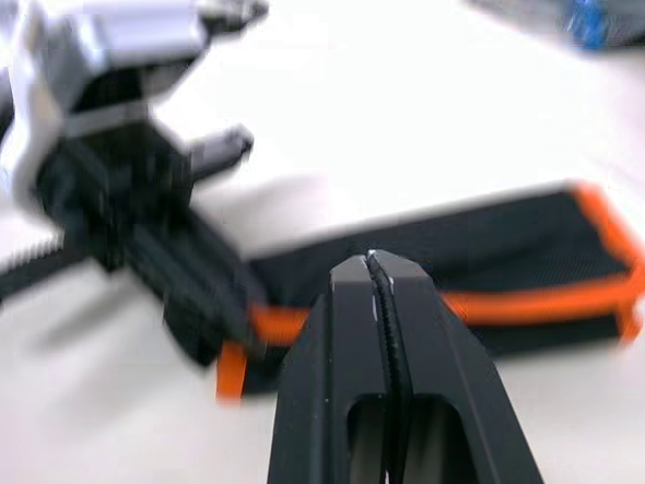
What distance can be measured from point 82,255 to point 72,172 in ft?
0.094

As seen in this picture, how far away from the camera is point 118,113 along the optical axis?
0.135 metres

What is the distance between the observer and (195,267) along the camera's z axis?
152mm

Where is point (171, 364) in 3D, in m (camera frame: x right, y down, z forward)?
(-0.056, 0.045, 0.159)

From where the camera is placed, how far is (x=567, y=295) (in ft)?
0.546

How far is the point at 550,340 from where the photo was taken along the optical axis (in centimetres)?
15.8

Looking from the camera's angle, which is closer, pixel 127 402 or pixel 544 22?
pixel 127 402

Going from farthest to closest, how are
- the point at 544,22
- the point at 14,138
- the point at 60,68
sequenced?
the point at 544,22, the point at 14,138, the point at 60,68

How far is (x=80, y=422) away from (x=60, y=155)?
0.090 metres

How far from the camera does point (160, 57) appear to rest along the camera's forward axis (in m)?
0.113

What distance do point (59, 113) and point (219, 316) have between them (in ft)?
0.259

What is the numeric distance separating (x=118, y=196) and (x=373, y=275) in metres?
0.101

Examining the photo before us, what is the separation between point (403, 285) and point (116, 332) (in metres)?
0.138

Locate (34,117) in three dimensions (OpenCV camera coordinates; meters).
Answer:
(-0.086, -0.037, 0.128)

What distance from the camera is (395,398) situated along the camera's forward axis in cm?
6.0

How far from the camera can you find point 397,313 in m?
0.068

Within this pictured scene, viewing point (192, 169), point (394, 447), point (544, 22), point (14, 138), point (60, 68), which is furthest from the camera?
point (544, 22)

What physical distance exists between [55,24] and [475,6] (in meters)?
0.400

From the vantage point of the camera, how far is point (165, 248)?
15.0cm

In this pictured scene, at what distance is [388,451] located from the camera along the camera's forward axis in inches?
2.42

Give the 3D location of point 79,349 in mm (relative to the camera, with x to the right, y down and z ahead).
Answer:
(-94, 41, 167)

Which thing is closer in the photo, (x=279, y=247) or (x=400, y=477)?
(x=400, y=477)

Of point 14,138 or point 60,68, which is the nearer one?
point 60,68
